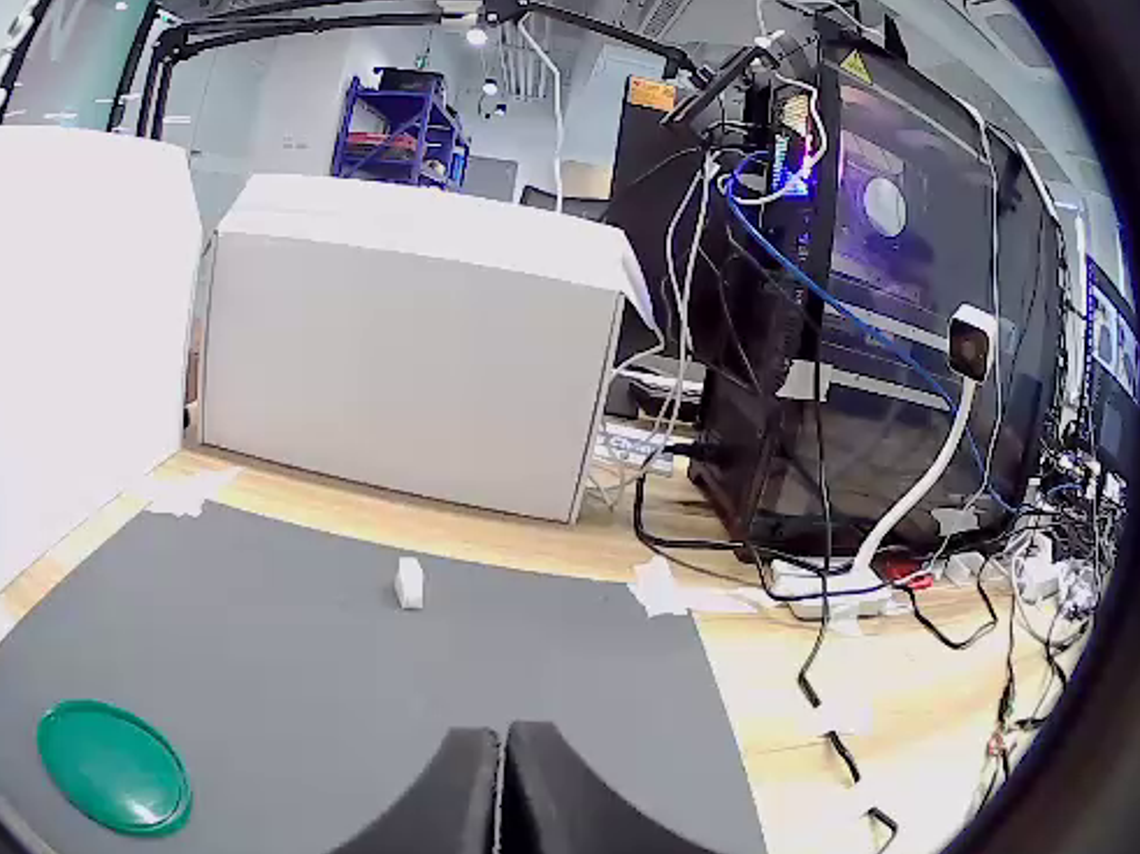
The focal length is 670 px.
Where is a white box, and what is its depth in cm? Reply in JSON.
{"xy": [407, 367], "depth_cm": 51.2}
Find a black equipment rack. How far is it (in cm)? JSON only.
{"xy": [860, 342], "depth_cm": 45.8}
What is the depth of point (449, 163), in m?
4.50
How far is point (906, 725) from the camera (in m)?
0.24
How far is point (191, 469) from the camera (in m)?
0.50
